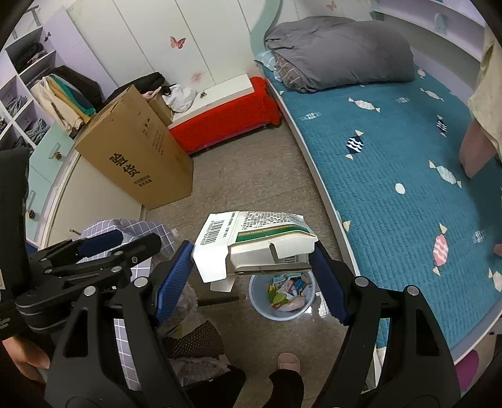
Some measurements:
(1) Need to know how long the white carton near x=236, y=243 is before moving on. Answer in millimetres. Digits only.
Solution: 70
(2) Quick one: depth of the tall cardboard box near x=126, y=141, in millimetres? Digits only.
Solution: 881
